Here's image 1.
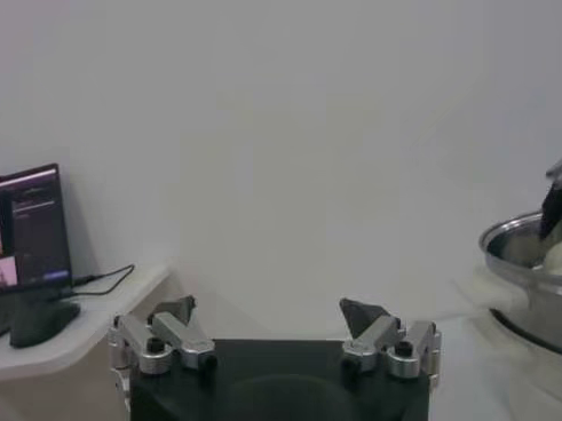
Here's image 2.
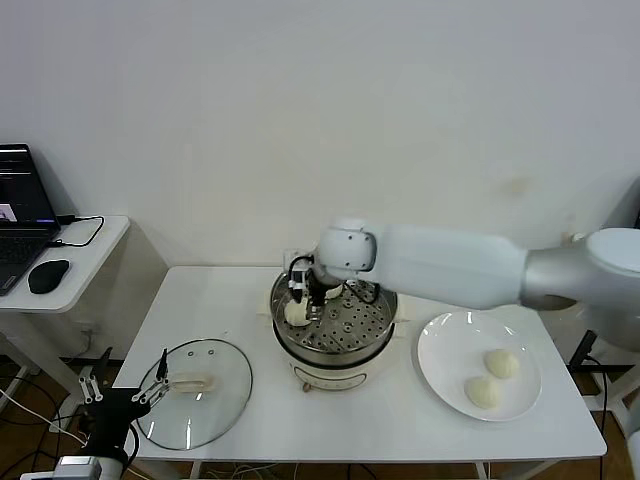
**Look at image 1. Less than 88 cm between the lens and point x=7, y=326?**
yes

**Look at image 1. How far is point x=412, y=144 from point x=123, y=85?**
about 56.5 cm

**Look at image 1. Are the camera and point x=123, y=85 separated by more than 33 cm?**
yes

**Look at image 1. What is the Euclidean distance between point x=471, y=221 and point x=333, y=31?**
about 42.1 cm

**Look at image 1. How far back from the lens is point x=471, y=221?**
about 70.3 cm

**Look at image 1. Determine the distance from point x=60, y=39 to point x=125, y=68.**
about 15.3 cm

